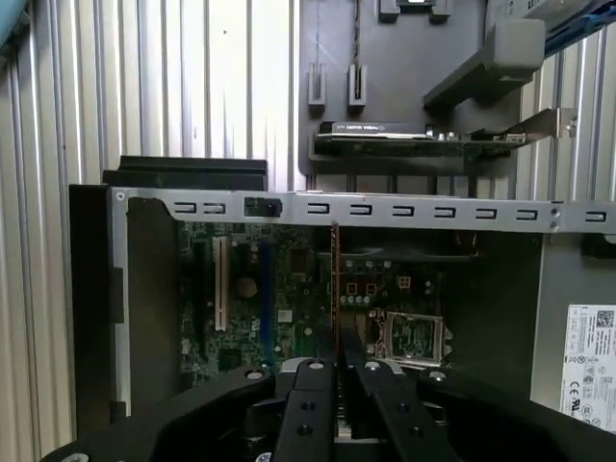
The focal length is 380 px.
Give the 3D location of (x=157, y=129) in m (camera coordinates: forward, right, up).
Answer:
(0.355, -0.142, 0.099)

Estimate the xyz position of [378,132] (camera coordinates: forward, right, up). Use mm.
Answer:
(284, 52, 77)

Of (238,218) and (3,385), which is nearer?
(238,218)

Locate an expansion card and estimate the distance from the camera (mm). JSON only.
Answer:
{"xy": [423, 140], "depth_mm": 284}

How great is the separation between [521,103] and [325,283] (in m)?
0.25

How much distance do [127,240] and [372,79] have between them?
0.841ft

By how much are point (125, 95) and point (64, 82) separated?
0.186ft

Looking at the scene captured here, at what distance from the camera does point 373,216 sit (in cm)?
19.8

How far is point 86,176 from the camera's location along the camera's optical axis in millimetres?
357

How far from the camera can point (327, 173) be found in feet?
1.19

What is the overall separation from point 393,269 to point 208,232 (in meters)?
0.18

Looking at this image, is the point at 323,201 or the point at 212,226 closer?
the point at 323,201

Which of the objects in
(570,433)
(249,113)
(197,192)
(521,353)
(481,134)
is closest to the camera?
(570,433)

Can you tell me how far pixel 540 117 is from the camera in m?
0.26

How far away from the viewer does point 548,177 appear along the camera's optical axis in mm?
368

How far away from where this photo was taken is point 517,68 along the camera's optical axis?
8.71 inches

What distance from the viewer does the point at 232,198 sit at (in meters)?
0.20

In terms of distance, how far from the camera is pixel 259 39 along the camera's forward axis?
34.9cm
